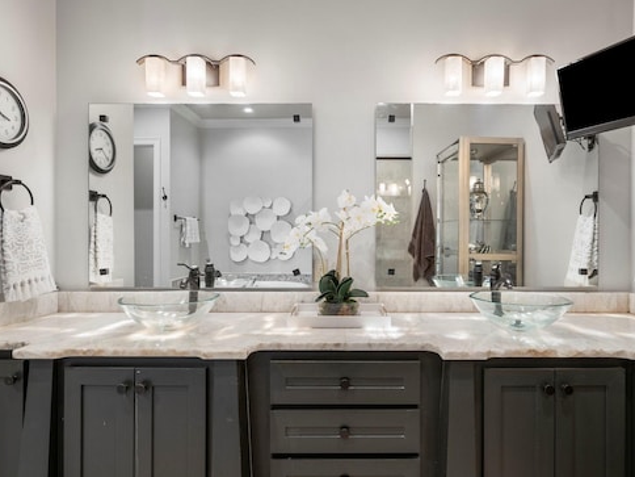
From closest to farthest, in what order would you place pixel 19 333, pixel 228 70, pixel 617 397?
pixel 617 397 → pixel 19 333 → pixel 228 70

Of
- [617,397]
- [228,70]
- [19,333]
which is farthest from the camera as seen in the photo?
[228,70]

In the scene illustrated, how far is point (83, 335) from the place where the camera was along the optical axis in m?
1.86

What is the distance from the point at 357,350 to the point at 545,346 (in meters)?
0.71

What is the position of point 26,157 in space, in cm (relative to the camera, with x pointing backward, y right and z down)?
(-217, -140, -39)

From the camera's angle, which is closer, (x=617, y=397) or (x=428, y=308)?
(x=617, y=397)

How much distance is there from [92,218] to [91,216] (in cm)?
2

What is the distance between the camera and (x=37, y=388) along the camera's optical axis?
1.71 m

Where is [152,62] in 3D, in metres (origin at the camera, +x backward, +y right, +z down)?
(-2.26, -0.84, -0.90)

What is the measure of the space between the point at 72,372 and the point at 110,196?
1.01 meters

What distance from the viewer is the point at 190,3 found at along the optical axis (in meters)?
2.33

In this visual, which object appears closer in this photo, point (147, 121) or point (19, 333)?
point (19, 333)

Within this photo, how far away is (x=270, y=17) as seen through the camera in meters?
2.31

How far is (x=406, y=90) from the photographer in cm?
227

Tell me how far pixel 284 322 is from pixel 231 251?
0.53 meters

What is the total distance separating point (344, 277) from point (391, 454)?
0.88 metres

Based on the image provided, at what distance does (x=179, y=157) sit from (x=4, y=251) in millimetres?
874

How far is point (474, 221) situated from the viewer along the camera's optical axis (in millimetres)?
2212

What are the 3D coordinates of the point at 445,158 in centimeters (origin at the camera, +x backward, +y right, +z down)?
(-223, 68, -42)

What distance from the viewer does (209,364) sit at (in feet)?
5.49

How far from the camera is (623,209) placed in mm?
2204

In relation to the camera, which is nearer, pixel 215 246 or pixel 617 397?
pixel 617 397

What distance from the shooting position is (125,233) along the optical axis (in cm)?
238
